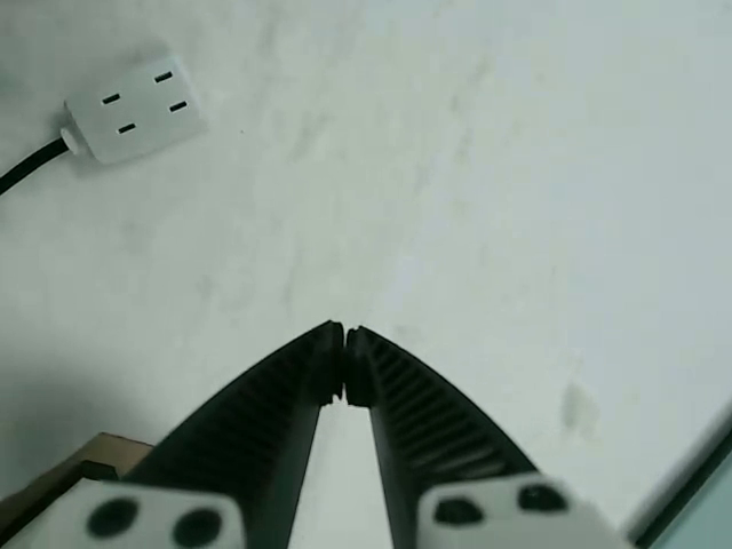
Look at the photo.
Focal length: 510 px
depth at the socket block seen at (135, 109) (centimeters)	20.2
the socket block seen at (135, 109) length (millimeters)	45
